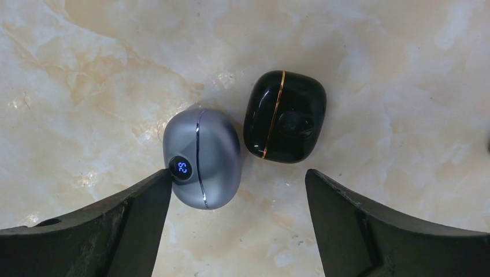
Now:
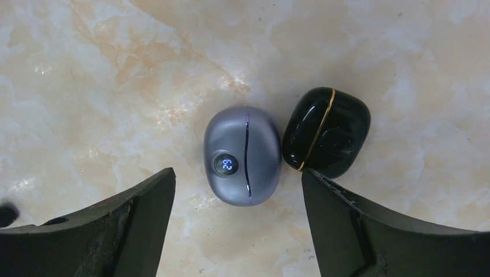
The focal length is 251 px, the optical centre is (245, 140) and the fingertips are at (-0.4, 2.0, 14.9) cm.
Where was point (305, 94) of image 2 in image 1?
[257, 81]
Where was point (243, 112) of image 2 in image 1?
[194, 114]
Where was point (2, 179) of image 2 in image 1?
out of view
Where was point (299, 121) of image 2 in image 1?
[254, 109]
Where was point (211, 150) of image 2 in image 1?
[169, 157]
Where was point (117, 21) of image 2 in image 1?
[57, 41]
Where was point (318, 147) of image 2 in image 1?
[276, 132]
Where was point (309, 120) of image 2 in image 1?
[264, 106]
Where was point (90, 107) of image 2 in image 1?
[51, 132]
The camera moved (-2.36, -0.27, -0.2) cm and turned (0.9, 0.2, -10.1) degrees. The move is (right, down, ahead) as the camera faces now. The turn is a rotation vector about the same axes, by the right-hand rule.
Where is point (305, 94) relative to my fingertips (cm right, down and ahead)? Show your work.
Same point in image 1: (257, 81)
Lens distortion: small
Corrected for the turn = (257, 81) rotated by (-0.9, -0.2, 10.1) degrees = (266, 88)
Disparity in x = 266 − 305 = -39 px
Pixels from centre = 266 − 245 = 21 px
Depth = (focal length × move right − pixels from centre × move ahead) / disparity = (251 × (-2.36) − 21 × (-0.2)) / (-39) = (-592.36 − (-4.2)) / (-39) = -588.16 / (-39) = 15.1 cm
Right of the camera = (x − centre x) × depth / focal length = (305 − 245) × 15.1 / 251 = 3.6 cm
Down from the camera = (y − centre y) × depth / focal length = (94 − 140) × 15.1 / 251 = -2.8 cm
From the fingertips = (right, down, depth) − fingertips = (3.6, -2.8, 15.1) − (-0.4, 2.0, 14.9) = (4.0, -4.8, 0.2) cm
Would the fingertips close on that exact spot? no
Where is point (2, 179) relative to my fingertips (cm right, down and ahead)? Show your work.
Same point in image 1: out of view, so can't triangulate
Depth ≈ 19.6 cm
Right of the camera ≈ -19.2 cm
Down from the camera ≈ 3.1 cm
From the fingertips = (right, down, depth) − fingertips = (-19.2, 3.1, 19.6) − (-0.4, 2.0, 14.9) = (-18.8, 1.1, 4.7) cm
Would the fingertips close on that exact spot? no
